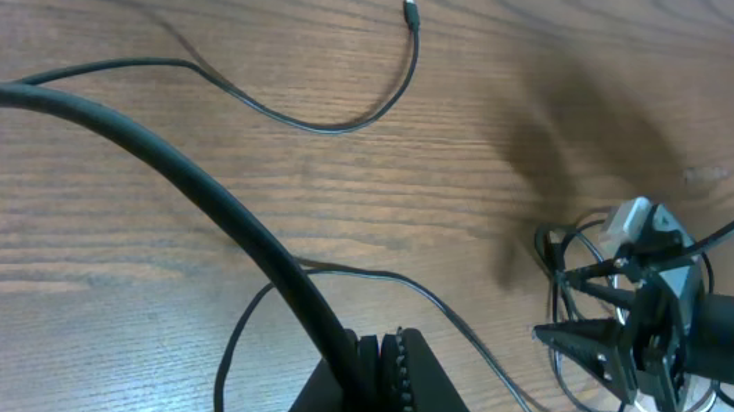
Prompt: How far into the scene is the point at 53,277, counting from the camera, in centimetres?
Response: I'd estimate 30.5 centimetres.

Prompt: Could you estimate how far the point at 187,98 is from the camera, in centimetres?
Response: Roughly 33.7 centimetres from the viewpoint.

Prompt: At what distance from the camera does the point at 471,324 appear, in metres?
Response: About 0.413 metres.

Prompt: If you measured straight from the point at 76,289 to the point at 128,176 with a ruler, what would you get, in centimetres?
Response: 8.3 centimetres or so.

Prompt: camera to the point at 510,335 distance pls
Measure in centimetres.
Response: The depth is 42.8 centimetres.

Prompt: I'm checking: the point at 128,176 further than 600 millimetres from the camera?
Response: No.

